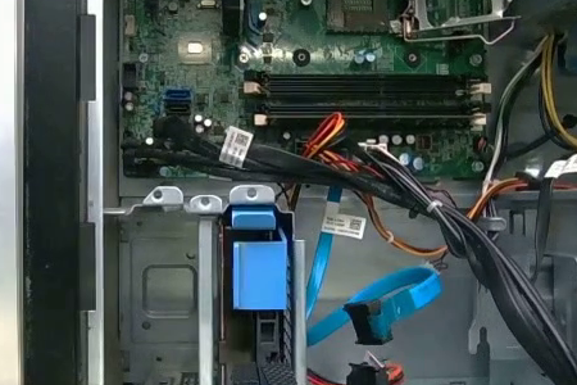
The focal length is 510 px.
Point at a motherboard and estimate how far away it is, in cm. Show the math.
Pixel: (290, 0)
Edge pixels: (123, 25), (482, 29)
Apparent size = sqrt((482 - 123)^2 + (29 - 25)^2) = 359 px
Real size ≈ 23.5 cm
Distance from the camera = focal length * real size / apparent size = 510 * 23.5 / 359 = 33.4 cm
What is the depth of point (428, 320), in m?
0.35
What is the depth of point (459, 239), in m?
0.27
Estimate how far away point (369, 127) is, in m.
0.33
